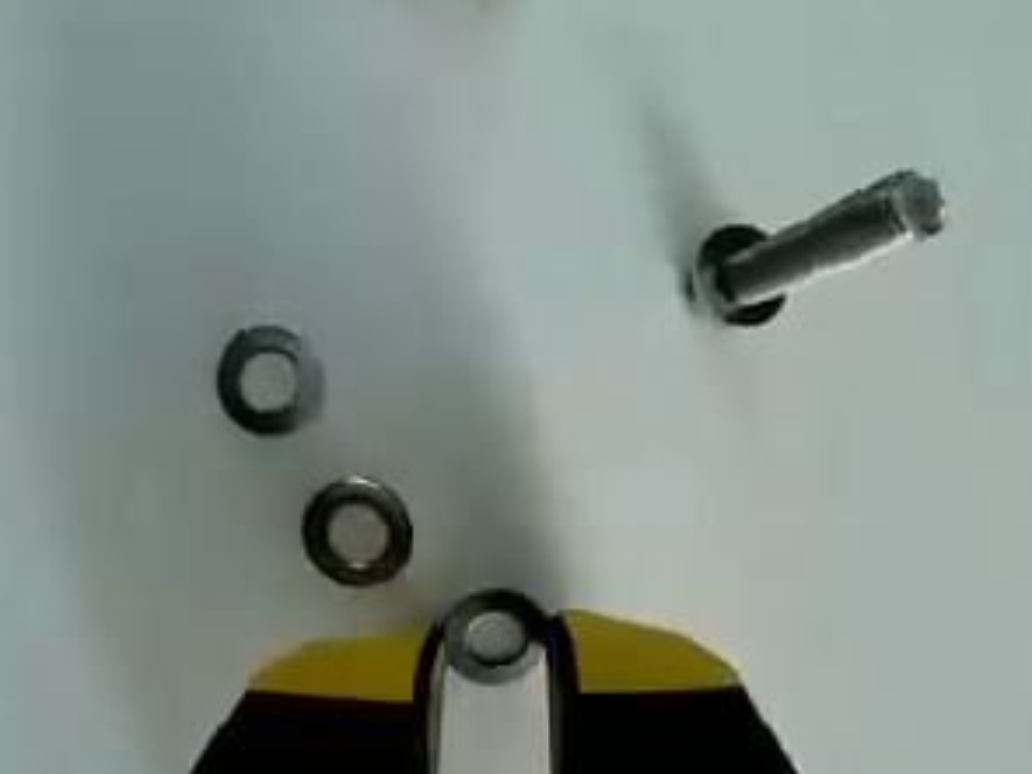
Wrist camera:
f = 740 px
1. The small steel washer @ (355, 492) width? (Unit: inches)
About 0.8 in across.
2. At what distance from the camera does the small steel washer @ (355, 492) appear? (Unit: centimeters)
Estimated at 12.6 cm.
